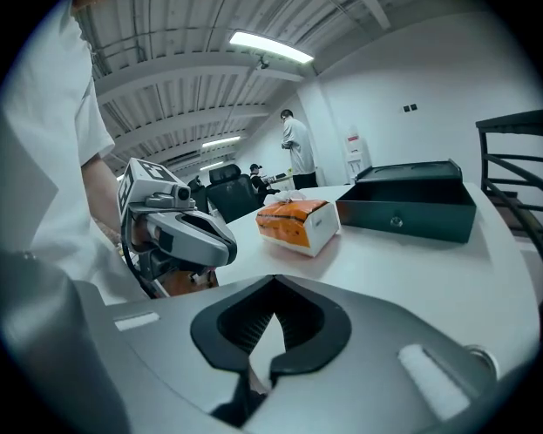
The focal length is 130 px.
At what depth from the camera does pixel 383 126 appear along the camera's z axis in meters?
1.359

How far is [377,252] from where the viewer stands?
164mm

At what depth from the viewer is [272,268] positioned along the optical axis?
0.725 ft

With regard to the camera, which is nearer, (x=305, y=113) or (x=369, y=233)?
(x=369, y=233)

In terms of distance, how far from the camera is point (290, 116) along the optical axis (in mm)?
1433

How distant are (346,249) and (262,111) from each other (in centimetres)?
369.4

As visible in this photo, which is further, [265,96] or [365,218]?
[265,96]

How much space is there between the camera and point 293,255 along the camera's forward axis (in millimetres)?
236

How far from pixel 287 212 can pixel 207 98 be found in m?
3.178

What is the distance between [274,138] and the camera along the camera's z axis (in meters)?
3.110

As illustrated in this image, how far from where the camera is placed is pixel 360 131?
1.656 m

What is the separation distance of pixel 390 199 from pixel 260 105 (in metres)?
3.693

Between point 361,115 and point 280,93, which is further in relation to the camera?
point 280,93

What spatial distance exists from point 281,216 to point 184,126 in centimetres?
321.4

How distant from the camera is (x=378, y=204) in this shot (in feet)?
0.605

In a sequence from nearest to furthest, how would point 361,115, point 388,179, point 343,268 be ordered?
point 343,268 → point 388,179 → point 361,115

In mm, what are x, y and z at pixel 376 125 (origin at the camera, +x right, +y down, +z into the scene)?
(1611, -1382, 1423)

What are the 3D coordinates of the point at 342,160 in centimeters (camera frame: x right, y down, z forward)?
(126.6, -100.4, 207.5)

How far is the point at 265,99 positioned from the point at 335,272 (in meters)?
3.763

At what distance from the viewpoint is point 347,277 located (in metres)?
0.152

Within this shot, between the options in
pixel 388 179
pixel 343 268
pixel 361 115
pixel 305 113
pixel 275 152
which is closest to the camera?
pixel 343 268

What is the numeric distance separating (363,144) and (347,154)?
0.367 m

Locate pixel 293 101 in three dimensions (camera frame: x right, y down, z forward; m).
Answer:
(0.464, -2.477, 2.243)
